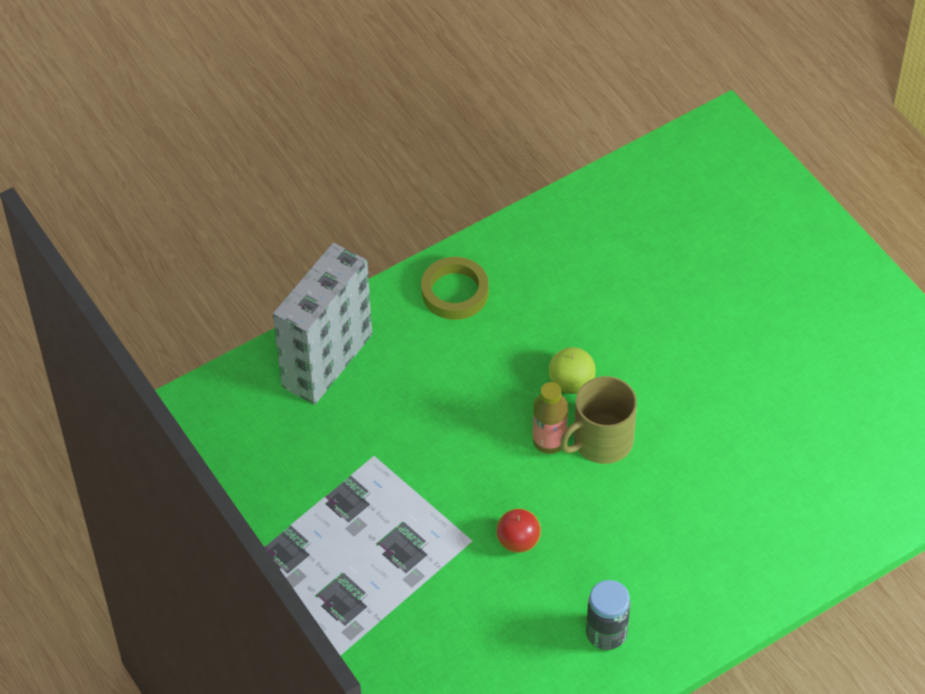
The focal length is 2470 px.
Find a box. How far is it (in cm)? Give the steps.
Location: (323, 323)
Edge pixels: (280, 375), (367, 268)
Size in pixels = √((367 - 280)² + (375 - 268)²) = 138 px
Actual size ≈ 21.3 cm
Depth = focal length · actual size / size in pixels = 2470 · 21.3 / 138 = 381.2 cm
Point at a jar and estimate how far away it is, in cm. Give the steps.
Location: (607, 614)
Edge pixels: (586, 613), (629, 616)
Size in pixels = √((629 - 586)² + (616 - 613)²) = 43 px
Actual size ≈ 5.9 cm
Depth = focal length · actual size / size in pixels = 2470 · 5.9 / 43 = 338.9 cm
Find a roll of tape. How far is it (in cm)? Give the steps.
Location: (452, 268)
Edge pixels: (422, 288), (488, 288)
Size in pixels = 488 - 422 = 66 px
Actual size ≈ 10.4 cm
Depth = focal length · actual size / size in pixels = 2470 · 10.4 / 66 = 389.2 cm
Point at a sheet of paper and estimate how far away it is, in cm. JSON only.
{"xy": [364, 551], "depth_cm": 363.7}
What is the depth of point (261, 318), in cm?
480.9
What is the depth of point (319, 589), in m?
3.60
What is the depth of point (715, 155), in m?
4.06
